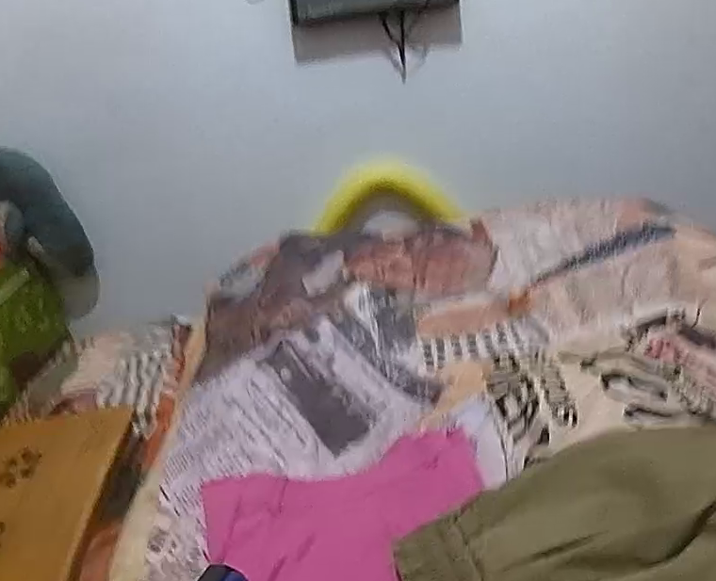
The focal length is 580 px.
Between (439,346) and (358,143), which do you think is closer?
(439,346)

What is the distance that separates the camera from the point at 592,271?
66.5 centimetres

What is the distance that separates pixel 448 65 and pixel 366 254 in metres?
0.828

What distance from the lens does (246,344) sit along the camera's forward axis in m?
0.711

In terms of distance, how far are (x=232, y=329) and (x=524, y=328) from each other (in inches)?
14.65

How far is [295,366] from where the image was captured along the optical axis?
66.2 centimetres

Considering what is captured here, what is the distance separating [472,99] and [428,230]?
747 mm

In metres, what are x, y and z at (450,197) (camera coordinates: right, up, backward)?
(0.242, 0.255, -1.545)

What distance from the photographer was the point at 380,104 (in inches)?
57.15

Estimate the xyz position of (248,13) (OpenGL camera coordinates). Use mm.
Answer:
(-313, 716, -1362)

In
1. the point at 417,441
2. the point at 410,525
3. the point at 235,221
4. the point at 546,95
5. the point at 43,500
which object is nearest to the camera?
the point at 410,525

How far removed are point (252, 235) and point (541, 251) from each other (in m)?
1.012

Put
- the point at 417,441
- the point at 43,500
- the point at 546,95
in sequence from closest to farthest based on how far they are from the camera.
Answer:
the point at 417,441 < the point at 43,500 < the point at 546,95

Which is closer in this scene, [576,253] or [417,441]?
[417,441]

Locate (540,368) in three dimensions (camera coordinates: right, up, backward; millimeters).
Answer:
(173, -73, -527)

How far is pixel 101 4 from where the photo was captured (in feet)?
4.386

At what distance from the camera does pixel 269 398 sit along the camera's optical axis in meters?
0.624

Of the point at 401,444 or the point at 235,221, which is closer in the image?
the point at 401,444

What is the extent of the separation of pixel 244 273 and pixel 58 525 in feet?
1.390

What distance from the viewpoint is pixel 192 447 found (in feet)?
1.913

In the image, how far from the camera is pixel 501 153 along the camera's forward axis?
1494mm

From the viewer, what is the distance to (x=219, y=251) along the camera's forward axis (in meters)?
1.603

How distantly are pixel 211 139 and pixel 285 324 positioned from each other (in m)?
0.944
